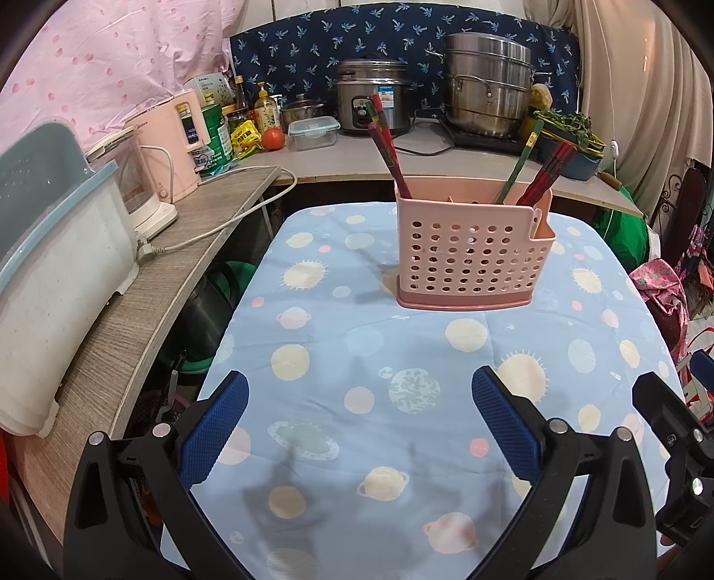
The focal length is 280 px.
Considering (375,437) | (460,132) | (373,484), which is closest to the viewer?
(373,484)

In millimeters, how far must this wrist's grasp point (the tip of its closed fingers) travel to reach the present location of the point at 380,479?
150

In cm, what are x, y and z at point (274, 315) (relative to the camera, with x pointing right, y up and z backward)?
(-10.8, -3.4, -34.2)

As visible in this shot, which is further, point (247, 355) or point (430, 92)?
point (430, 92)

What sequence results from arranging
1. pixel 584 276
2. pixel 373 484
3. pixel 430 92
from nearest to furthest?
pixel 373 484 < pixel 584 276 < pixel 430 92

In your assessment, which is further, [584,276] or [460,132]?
[460,132]

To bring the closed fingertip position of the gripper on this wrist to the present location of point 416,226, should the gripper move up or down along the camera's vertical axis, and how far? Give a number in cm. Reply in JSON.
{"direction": "up", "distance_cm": 9.5}

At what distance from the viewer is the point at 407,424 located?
234 millimetres

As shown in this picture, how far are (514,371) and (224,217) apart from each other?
0.475 m

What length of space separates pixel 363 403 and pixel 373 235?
280 mm

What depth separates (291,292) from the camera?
369 millimetres

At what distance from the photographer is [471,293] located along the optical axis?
12.03 inches

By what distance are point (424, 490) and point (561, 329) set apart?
25.3 cm

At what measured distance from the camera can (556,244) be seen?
39.6 centimetres

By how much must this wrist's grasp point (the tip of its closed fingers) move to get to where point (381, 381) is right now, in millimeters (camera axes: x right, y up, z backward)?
(24, -59, -138)

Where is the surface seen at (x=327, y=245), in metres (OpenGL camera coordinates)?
(-0.050, 0.071, -0.439)

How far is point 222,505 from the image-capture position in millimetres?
177

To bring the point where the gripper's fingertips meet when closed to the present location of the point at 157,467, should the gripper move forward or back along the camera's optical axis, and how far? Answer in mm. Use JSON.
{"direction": "back", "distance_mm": 85}

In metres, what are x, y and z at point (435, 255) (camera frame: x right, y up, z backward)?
(0.080, 0.035, -0.275)

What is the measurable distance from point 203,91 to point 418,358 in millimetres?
1090

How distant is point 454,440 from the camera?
21.6 centimetres

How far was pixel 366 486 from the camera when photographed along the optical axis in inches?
7.67

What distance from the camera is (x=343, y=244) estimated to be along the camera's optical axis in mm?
437

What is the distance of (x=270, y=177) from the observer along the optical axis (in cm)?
52.5

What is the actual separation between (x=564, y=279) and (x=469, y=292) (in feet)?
0.623

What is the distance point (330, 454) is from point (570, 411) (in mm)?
253

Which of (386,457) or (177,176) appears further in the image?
(177,176)
